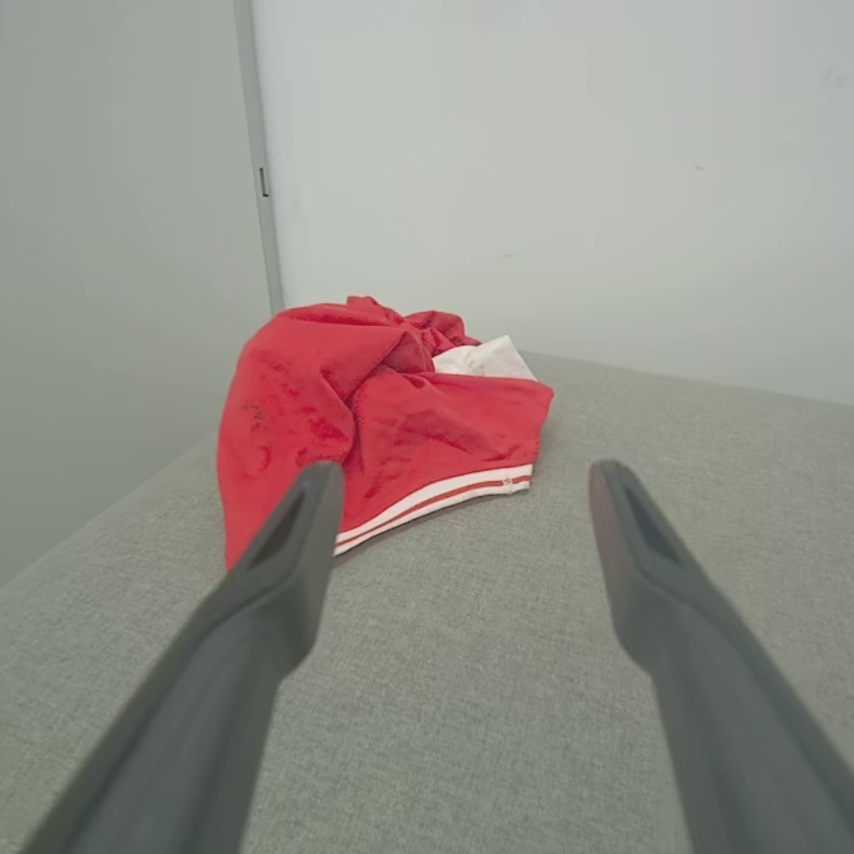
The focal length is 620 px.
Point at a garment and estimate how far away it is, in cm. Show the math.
Pixel: (341, 395)
Edge pixels: (218, 441), (549, 399)
Span in pixels = √((549 - 218)² + (441 - 399)²) = 334 px
True span ≈ 19.4 cm
Depth = focal length · true span / span in pixels = 620 · 19.4 / 334 = 36.0 cm
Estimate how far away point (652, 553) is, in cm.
8.2
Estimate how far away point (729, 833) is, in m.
0.06
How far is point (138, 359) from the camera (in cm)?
70.0
